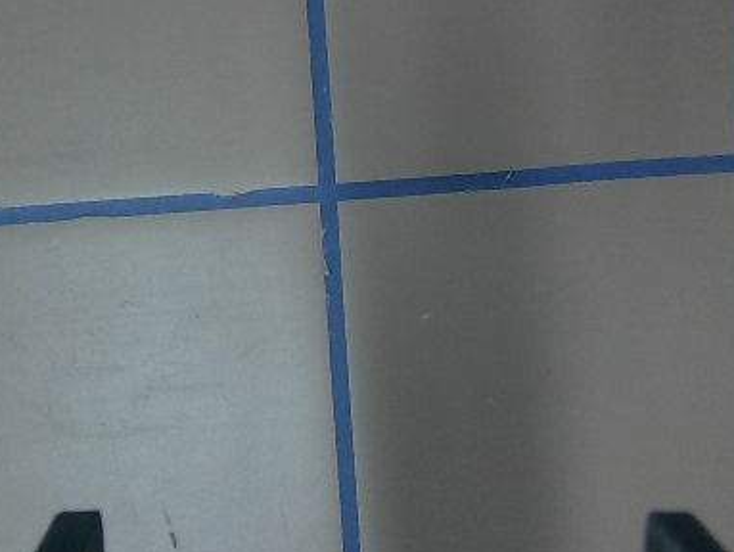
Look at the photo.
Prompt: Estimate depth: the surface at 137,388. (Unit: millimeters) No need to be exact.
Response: 512 millimeters

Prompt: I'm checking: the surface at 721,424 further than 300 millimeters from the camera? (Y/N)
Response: Y

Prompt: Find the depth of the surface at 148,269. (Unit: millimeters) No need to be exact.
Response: 503 millimeters

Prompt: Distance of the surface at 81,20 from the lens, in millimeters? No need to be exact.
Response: 481 millimeters

